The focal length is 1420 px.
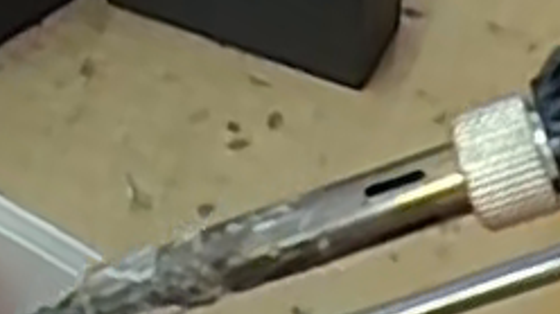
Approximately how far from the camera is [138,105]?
0.233 metres

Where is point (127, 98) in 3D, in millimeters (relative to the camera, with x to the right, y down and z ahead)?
(-25, -10, 234)

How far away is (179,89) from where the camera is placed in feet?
0.769

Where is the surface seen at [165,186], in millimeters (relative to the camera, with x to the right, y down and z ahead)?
(-18, 5, 223)

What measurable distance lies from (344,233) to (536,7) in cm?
10.4

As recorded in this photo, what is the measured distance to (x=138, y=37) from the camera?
0.790 feet

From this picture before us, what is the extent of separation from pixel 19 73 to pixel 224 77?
0.034 m

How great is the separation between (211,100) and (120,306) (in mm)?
82

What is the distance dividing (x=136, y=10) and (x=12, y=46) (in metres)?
0.022

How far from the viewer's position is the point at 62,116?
0.232m

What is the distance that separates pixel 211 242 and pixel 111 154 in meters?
0.077

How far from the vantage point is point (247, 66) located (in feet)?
0.770

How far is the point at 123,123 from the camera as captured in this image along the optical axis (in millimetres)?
230

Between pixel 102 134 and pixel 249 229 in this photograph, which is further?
pixel 102 134

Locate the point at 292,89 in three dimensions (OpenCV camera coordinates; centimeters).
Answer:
(0.2, -1.1, 23.2)

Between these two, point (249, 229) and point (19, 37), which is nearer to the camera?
point (249, 229)

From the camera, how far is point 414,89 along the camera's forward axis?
0.756 feet

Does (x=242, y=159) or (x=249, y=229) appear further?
(x=242, y=159)

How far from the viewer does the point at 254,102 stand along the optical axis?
0.758ft

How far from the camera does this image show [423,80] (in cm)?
23.2

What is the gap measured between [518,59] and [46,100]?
0.256 ft
